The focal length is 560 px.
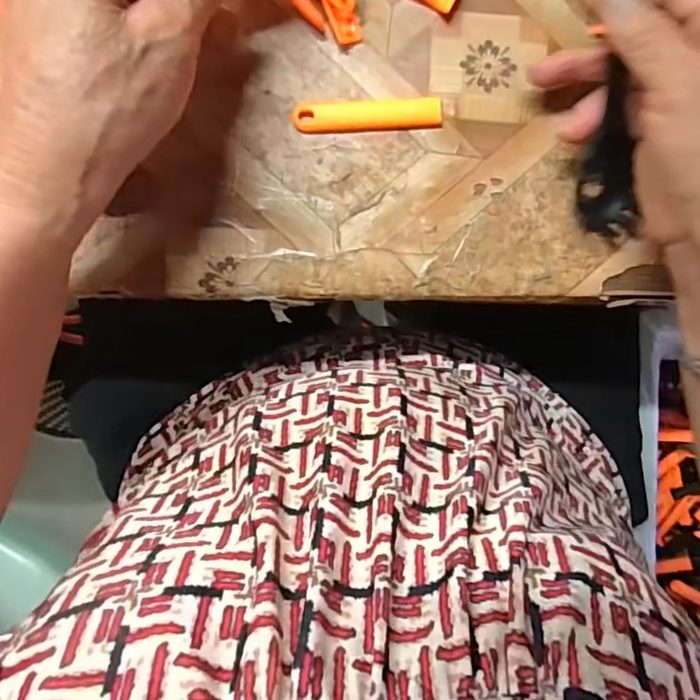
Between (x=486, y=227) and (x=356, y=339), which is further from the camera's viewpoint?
(x=356, y=339)

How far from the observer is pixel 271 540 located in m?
0.22

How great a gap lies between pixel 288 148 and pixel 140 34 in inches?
3.83

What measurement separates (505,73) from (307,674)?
278mm

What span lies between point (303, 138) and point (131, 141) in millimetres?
100

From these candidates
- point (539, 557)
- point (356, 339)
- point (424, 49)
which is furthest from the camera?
point (356, 339)

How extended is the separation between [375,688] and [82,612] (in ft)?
0.33

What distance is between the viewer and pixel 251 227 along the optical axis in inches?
11.48

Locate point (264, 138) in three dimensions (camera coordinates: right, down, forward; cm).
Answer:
(-4.2, -10.9, 28.7)

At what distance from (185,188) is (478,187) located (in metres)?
0.15

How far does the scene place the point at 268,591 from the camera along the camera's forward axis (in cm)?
20.4

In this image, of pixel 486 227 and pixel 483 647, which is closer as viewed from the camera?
pixel 483 647

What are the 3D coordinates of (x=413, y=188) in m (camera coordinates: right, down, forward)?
(0.034, -0.086, 0.288)

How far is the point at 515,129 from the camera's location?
11.19 inches

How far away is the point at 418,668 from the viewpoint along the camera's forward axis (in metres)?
0.18

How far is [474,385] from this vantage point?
360mm

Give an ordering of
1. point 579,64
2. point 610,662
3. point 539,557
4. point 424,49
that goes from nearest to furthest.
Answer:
point 610,662 < point 539,557 < point 579,64 < point 424,49

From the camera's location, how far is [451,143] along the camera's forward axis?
0.936 feet

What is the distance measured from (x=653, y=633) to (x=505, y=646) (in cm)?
6.1

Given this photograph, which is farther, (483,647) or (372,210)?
(372,210)

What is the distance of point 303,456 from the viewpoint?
0.931ft

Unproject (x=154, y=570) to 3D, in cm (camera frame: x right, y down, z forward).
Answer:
(-6.7, 7.7, 22.1)

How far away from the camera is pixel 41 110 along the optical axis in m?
0.20
